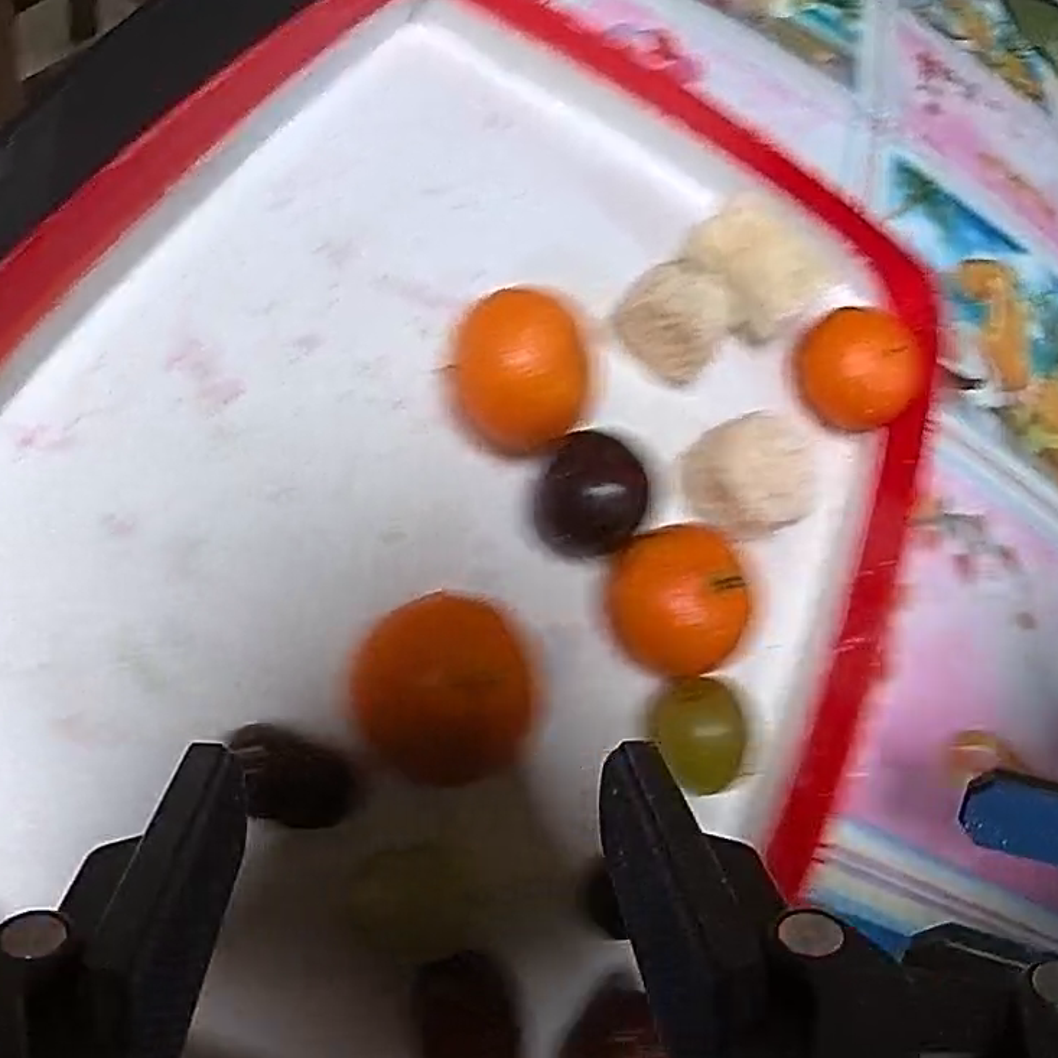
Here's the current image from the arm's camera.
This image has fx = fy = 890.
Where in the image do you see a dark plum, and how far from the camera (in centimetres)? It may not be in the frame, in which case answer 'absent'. (592,491), 18.6 cm
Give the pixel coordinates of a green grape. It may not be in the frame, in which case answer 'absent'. (419,895)
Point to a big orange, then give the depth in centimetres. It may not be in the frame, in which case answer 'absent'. (445,689), 15.4 cm
